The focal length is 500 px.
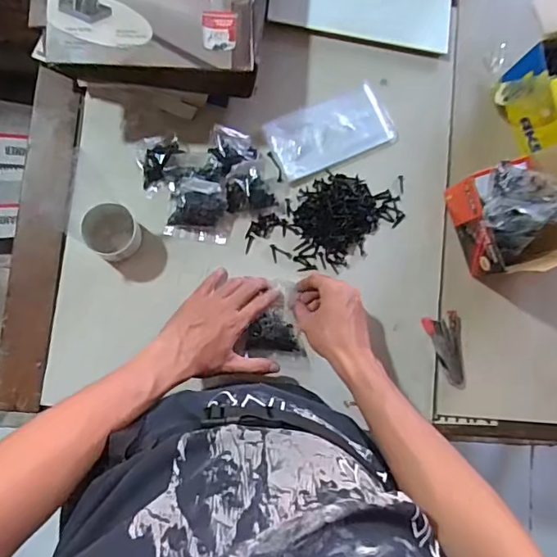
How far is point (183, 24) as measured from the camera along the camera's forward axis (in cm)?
52.9

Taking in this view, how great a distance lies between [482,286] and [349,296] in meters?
0.221

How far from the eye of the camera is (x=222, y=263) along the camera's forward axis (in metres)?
0.621

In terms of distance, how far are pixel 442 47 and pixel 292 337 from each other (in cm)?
44.3

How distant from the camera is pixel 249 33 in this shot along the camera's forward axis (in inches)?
21.24

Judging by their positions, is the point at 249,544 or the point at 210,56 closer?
the point at 249,544

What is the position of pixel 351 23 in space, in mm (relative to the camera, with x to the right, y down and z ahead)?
(98, -342, 672)

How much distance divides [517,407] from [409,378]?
152mm

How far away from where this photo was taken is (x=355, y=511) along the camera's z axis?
11.38 inches

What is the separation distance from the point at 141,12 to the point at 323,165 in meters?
0.268

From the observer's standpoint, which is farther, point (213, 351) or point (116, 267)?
point (116, 267)

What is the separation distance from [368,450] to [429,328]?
247 mm

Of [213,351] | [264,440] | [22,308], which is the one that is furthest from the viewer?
[22,308]

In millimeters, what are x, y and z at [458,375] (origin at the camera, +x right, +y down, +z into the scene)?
(231, 125, 646)

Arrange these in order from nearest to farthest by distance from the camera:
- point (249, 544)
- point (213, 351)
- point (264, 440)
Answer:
point (249, 544) → point (264, 440) → point (213, 351)

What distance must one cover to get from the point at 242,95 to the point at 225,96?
0.112 feet

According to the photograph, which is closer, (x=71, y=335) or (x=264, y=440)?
(x=264, y=440)

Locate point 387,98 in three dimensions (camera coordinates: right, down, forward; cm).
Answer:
(14.7, -24.1, 67.3)

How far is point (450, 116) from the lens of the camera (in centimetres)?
68.1

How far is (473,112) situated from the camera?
26.90 inches

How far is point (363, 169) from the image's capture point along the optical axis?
2.135 ft

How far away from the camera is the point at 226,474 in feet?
0.992

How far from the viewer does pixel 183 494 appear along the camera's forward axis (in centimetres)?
28.4
